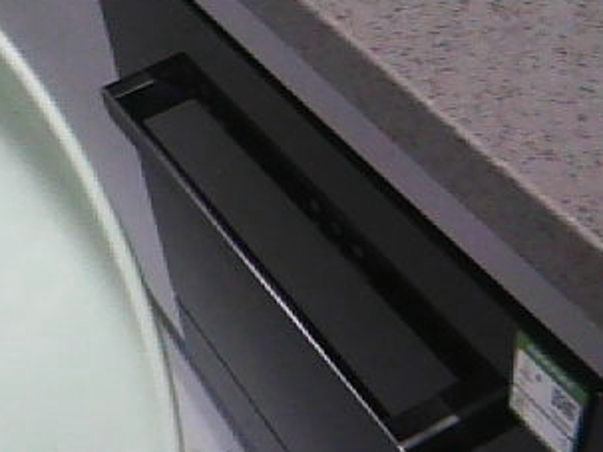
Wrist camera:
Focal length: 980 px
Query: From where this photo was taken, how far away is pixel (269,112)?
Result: 0.590 m, roughly.
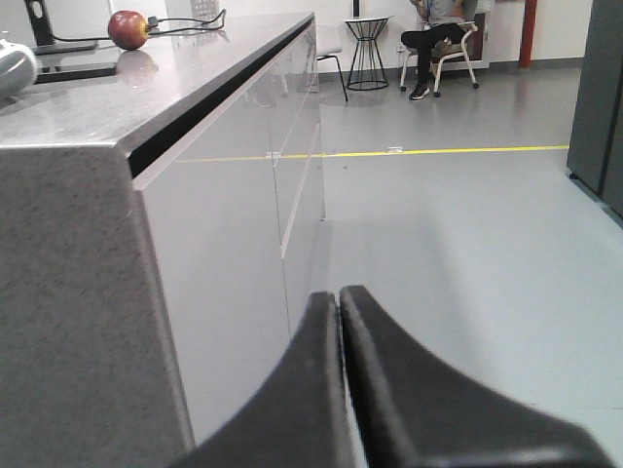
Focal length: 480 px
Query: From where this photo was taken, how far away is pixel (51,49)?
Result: 1.026 m, roughly.
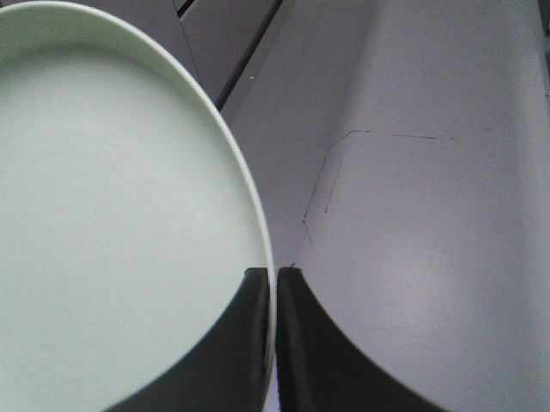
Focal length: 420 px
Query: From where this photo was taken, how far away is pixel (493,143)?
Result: 1.405 m, roughly.
